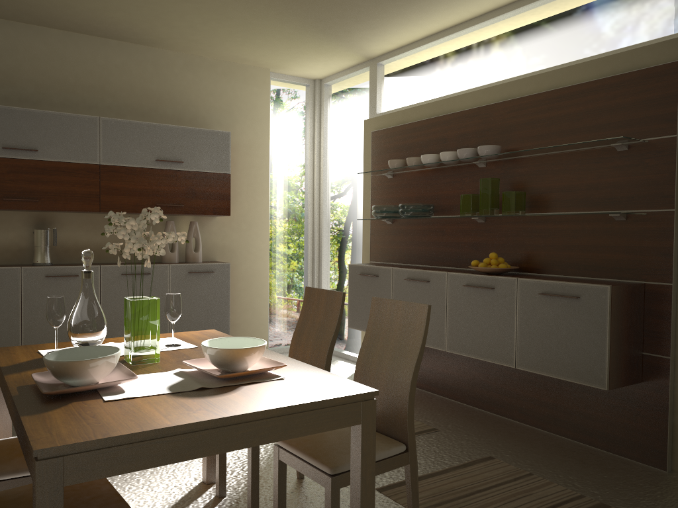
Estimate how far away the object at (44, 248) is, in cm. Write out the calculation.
Opposite edges: (45, 228), (44, 265)
Real span ≈ 29.8 cm
Span in the image = sqrt((45 - 44)^2 + (265 - 228)^2) = 37 px
Focal length ≈ 590 px
Distance = focal length * real span / span in the image = 590 * 29.8 / 37 = 475.2 cm
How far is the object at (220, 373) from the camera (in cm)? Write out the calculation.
Opposite edges: (190, 365), (285, 364)
Real span ≈ 34.1 cm
Span in the image = sqrt((285 - 190)^2 + (365 - 364)^2) = 95 px
Distance = focal length * real span / span in the image = 590 * 34.1 / 95 = 211.8 cm
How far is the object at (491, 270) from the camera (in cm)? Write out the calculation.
Opposite edges: (470, 268), (518, 268)
Real span ≈ 32.7 cm
Span in the image = 518 - 470 = 48 px
Distance = focal length * real span / span in the image = 590 * 32.7 / 48 = 401.9 cm
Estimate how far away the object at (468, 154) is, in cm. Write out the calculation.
Opposite edges: (457, 154), (477, 152)
Real span ≈ 14.8 cm
Span in the image = sqrt((477 - 457)^2 + (154 - 152)^2) = 20 px
Distance = focal length * real span / span in the image = 590 * 14.8 / 20 = 436.6 cm
